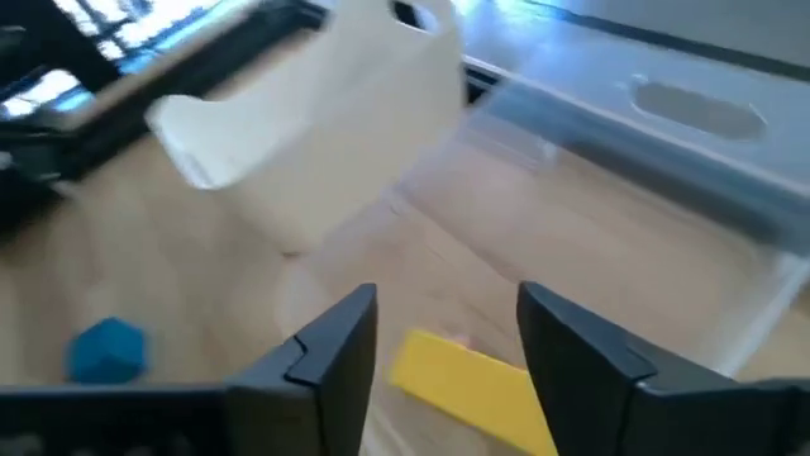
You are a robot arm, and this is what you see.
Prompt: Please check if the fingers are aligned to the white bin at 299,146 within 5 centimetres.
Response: no

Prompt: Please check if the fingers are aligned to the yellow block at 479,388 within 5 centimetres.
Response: no

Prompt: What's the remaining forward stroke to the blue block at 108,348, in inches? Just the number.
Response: 4.3

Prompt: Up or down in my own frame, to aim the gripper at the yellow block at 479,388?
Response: down

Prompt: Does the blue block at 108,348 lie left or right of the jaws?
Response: left

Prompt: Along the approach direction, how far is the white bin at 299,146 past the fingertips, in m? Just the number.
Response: 0.133

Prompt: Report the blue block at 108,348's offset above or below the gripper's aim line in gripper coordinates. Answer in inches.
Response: down 3.9

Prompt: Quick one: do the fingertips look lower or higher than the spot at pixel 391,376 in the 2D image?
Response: higher

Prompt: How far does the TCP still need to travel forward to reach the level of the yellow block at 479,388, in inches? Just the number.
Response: 2.0

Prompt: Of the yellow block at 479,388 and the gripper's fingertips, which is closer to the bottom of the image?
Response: the yellow block at 479,388

